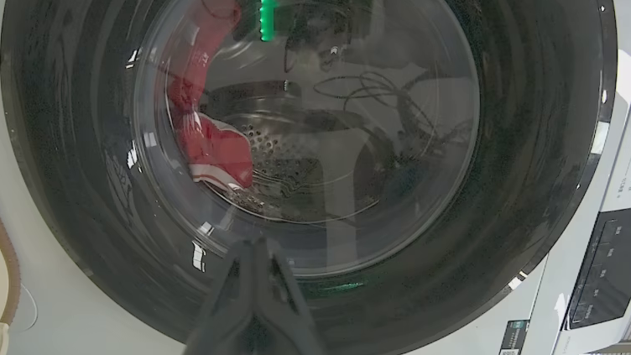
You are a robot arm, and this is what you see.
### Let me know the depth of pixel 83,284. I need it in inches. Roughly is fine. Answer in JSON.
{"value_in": 17}

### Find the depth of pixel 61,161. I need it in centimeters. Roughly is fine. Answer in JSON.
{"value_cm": 30}

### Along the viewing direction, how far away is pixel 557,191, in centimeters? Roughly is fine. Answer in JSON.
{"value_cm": 32}

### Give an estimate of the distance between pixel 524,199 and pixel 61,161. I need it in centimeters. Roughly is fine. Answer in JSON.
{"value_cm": 36}

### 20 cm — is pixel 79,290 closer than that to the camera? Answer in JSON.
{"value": false}

